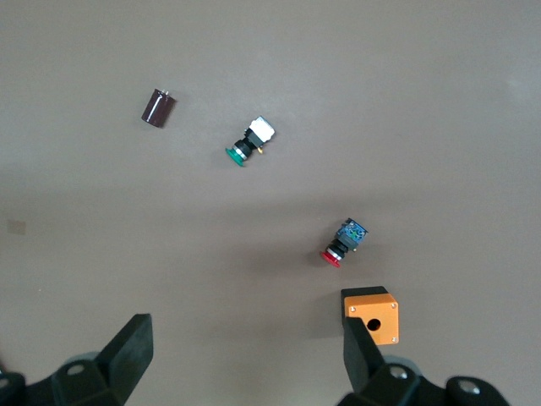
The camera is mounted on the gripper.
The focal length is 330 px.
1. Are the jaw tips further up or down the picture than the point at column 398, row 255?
Down
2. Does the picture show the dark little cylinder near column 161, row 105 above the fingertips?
Yes
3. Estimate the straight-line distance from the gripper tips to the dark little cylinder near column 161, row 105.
Roughly 421 millimeters
